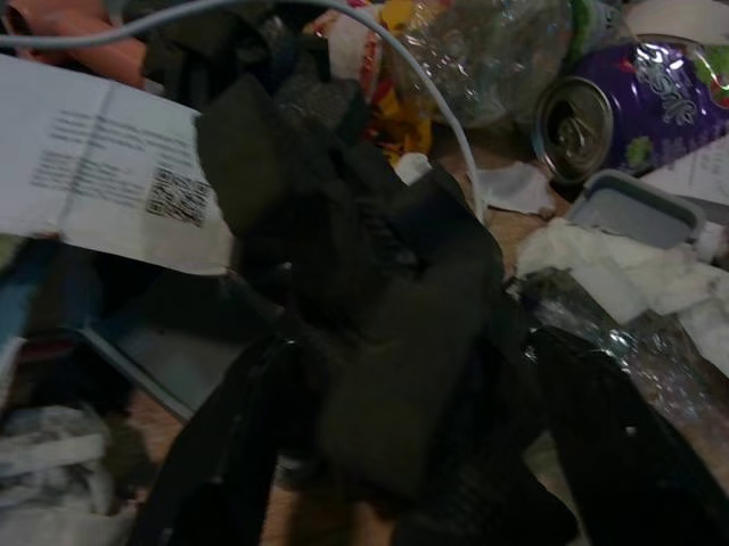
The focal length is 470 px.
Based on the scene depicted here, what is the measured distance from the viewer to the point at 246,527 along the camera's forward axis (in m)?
0.073

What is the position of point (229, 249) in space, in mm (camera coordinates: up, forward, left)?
(6, 136, 43)

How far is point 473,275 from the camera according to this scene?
0.333 feet

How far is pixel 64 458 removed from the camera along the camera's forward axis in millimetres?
123

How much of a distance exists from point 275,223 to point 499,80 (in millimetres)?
155

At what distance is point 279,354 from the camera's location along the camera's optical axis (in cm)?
9.6

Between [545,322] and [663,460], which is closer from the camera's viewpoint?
[663,460]

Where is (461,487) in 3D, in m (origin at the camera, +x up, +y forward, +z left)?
(-0.048, 0.100, -0.019)

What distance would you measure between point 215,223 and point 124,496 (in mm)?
85

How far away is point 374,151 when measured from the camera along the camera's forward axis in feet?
0.464

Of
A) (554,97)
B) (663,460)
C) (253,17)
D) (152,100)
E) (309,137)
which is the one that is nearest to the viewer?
(663,460)

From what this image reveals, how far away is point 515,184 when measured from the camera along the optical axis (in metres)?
0.238

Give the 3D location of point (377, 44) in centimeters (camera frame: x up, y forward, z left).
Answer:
(11.5, 23.2, -0.2)

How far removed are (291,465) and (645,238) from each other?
164mm

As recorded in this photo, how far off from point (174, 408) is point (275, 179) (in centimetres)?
9.1

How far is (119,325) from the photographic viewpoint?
150mm

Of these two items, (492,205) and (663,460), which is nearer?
(663,460)

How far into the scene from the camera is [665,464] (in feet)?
0.222

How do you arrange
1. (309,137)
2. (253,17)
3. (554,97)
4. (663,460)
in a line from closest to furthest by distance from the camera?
(663,460) → (309,137) → (253,17) → (554,97)

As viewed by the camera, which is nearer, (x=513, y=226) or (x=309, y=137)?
(x=309, y=137)

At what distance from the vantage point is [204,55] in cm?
19.2

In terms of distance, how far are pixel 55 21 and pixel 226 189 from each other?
0.932 feet

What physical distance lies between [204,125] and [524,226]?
0.162m
